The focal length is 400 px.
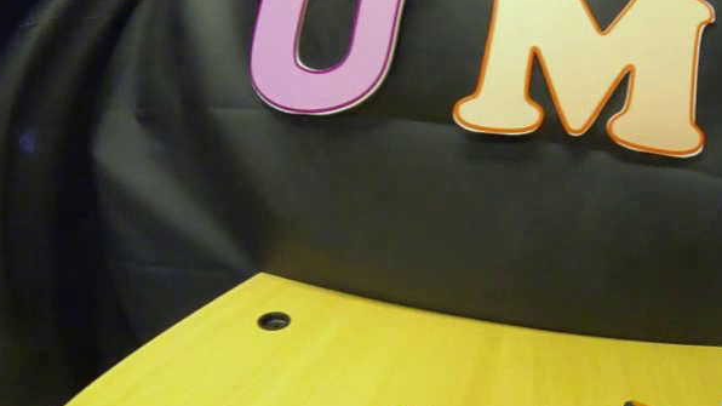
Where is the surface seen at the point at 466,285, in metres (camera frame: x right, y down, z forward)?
(0.169, 0.153, 0.601)

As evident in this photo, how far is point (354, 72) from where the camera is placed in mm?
569

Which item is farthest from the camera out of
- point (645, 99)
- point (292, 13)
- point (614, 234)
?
point (292, 13)

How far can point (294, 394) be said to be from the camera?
0.450m

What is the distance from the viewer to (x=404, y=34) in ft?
1.734

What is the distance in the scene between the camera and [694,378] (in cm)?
37.3

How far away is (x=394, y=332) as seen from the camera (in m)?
0.595

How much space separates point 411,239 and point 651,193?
1.251ft

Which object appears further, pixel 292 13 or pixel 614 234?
pixel 292 13

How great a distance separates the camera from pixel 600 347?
19.81 inches

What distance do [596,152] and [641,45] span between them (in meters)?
0.194

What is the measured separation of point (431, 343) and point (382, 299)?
145mm

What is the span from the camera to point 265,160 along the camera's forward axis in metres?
0.684

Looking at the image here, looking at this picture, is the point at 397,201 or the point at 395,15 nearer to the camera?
the point at 395,15

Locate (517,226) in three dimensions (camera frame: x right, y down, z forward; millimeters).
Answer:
(231, 38, 538)

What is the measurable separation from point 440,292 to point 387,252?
11.8 centimetres

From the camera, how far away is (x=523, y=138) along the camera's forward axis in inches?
19.64

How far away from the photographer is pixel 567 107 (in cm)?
46.0

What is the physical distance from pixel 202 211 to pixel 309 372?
0.443 m

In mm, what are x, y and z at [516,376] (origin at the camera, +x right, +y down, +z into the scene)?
(204, 280, 464)

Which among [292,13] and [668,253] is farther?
[292,13]

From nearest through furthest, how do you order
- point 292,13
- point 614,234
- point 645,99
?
1. point 645,99
2. point 614,234
3. point 292,13

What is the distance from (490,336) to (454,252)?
168mm
